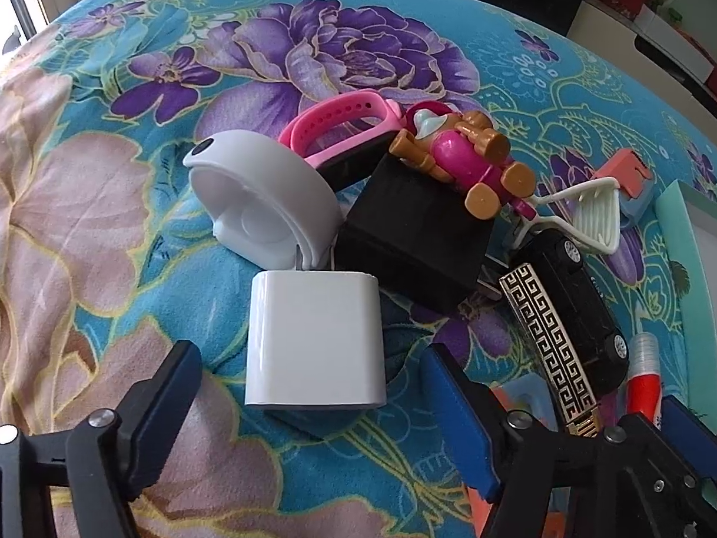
Which edge of the image, right or left, should be trimmed inward to remove the white charger block at (316, 340) while keeping the doll?
Answer:
Left.
Moving the center of a region of interest from the doll over to the white charger block at (316, 340), is the horizontal move to the right or left?
Answer:
Left.
